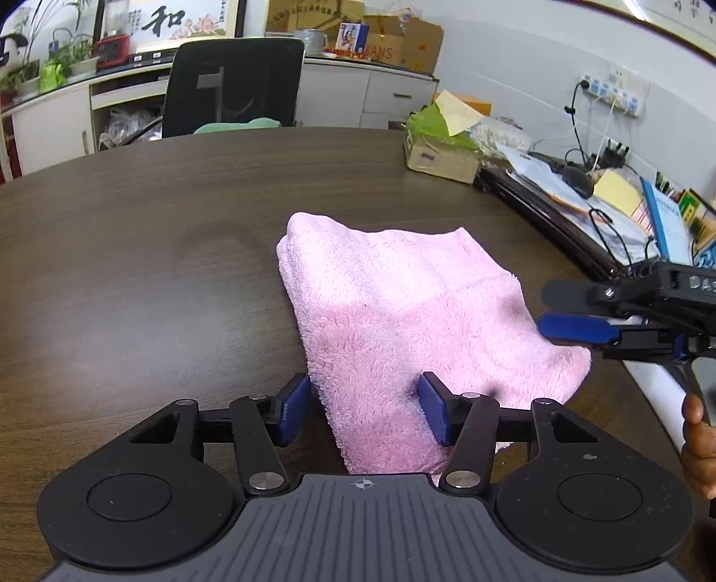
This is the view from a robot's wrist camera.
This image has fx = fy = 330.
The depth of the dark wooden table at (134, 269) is 19.6 centimetres.
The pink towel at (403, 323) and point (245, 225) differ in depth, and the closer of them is the pink towel at (403, 323).
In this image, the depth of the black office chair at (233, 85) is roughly 79.2 centimetres.
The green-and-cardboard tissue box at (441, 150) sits 39.3 centimetres from the camera.
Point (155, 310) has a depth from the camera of 17.7 centimetres.
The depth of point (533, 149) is 110.4 centimetres.
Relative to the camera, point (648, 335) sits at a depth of 11.4 centimetres.
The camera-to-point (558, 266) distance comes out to 31.8 centimetres.
